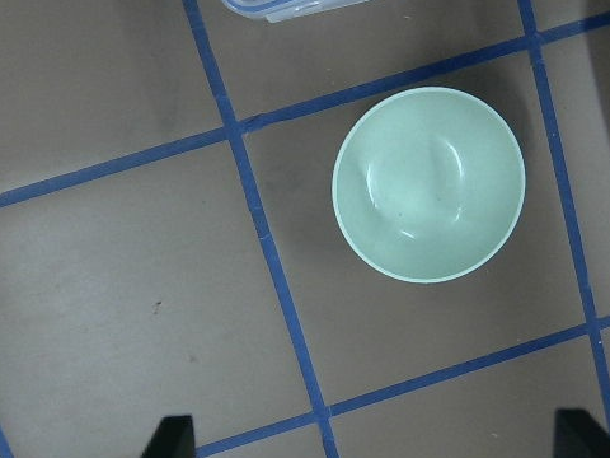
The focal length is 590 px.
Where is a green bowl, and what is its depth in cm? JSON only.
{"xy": [430, 167], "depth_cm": 45.1}
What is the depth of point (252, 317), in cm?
46.6
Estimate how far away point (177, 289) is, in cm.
45.6
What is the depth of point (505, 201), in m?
0.424
